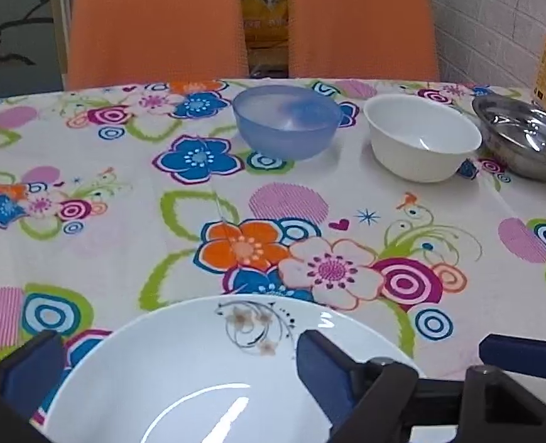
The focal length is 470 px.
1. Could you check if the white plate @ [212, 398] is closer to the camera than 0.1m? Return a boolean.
False
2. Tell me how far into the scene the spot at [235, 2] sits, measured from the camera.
0.872m.
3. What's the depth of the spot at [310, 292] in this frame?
0.302m.
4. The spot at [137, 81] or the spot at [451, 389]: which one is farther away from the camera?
The spot at [137, 81].
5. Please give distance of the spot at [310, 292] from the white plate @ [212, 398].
0.104m.
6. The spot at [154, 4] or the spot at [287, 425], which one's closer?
The spot at [287, 425].
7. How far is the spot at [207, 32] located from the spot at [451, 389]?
0.905m.
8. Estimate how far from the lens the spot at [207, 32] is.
0.881m.
